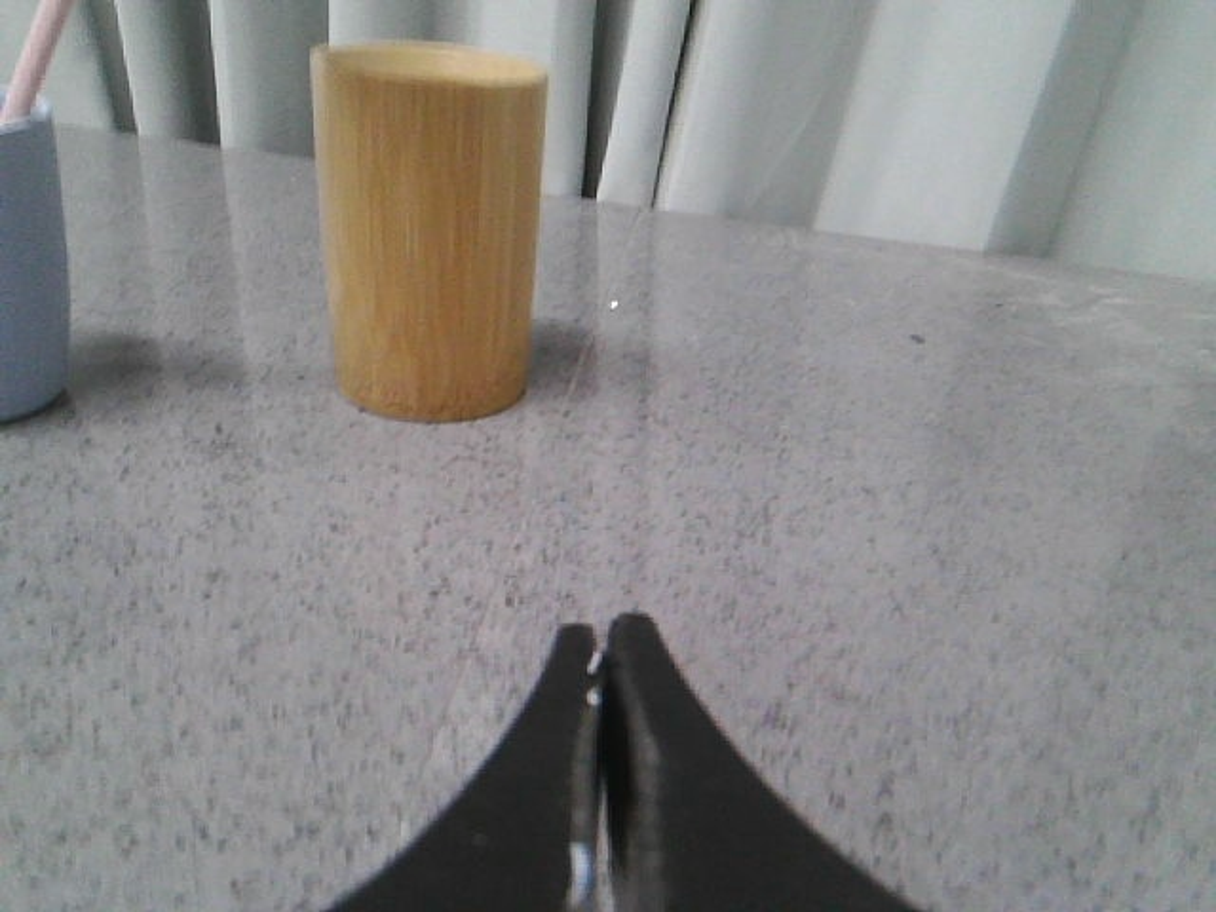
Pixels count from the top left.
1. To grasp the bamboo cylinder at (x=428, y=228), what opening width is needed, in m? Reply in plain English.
The real-world width of the bamboo cylinder at (x=428, y=228) is close to 0.077 m.
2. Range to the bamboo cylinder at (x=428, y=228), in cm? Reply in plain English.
Along the camera's viewing axis, the bamboo cylinder at (x=428, y=228) is 32.2 cm out.
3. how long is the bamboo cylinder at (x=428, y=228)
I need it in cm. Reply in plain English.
End to end, the bamboo cylinder at (x=428, y=228) spans about 14.6 cm.
